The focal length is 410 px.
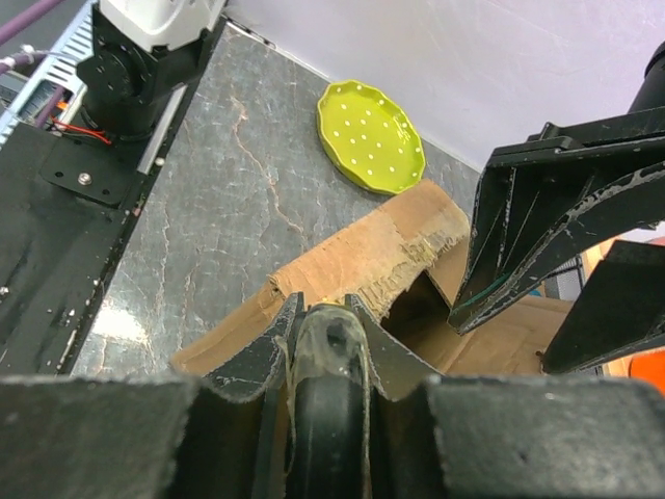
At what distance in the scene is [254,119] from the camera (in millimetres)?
526

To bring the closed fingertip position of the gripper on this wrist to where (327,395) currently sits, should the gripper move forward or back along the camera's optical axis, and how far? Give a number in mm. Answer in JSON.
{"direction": "back", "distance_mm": 73}

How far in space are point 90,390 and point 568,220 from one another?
0.146 metres

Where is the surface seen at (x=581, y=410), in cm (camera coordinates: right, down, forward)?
(2.0, 1.3, 3.3)

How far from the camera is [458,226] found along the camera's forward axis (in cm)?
28.5

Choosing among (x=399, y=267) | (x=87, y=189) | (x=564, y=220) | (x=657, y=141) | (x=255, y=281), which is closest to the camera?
(x=657, y=141)

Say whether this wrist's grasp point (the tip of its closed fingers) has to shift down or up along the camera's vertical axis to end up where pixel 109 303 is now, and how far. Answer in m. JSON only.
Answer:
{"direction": "down", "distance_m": 0.026}

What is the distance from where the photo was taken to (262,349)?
9.5 cm

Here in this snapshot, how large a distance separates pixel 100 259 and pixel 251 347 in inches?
12.94

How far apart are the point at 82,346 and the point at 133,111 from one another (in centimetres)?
21.2

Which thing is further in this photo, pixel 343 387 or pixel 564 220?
pixel 564 220

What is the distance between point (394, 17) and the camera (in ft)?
1.990

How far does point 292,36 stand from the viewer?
25.73 inches

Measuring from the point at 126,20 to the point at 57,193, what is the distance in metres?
0.172

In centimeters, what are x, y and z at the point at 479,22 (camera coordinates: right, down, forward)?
(22.1, -33.9, 59.7)

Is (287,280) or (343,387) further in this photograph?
(287,280)

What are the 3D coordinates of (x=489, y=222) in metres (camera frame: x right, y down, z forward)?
(0.076, -0.013, 0.194)

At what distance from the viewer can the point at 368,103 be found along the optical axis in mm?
649

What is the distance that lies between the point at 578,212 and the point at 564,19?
1.989ft

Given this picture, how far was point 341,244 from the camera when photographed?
234 mm

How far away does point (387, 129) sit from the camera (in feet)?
2.129

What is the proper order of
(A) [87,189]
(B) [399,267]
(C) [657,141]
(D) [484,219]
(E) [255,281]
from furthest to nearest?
(E) [255,281] → (A) [87,189] → (B) [399,267] → (D) [484,219] → (C) [657,141]

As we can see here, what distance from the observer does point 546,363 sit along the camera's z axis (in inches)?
8.37

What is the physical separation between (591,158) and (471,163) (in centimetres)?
67.9

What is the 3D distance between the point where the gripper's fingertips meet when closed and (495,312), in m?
0.080

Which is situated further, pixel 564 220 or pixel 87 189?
pixel 87 189

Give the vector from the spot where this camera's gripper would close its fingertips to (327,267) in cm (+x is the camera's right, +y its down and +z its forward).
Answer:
(0.0, -1.1, 7.3)
